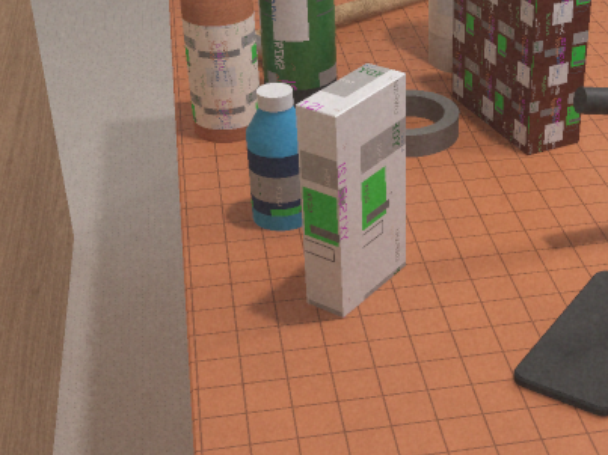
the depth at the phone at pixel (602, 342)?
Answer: 81.6 centimetres
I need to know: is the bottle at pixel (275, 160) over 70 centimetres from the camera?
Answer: yes
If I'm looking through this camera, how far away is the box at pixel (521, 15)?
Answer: 102.9 centimetres
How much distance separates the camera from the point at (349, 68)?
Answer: 127.7 centimetres
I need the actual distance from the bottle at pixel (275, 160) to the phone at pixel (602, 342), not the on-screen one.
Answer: 31.1 centimetres
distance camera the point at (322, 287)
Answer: 87.1 centimetres
